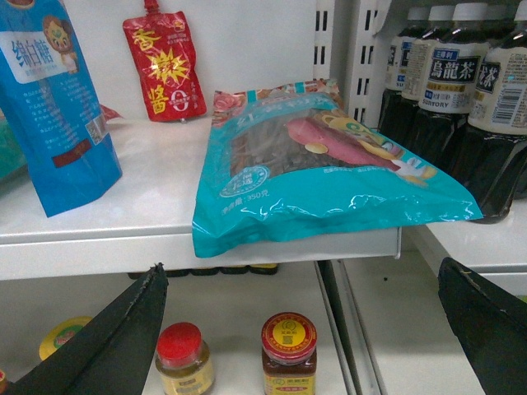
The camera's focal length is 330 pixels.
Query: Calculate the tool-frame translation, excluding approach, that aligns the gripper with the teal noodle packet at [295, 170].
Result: 11 mm right, 37 mm down
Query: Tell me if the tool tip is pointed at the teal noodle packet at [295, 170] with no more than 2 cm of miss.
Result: no
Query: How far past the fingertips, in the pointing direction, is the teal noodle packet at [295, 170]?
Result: 161 mm
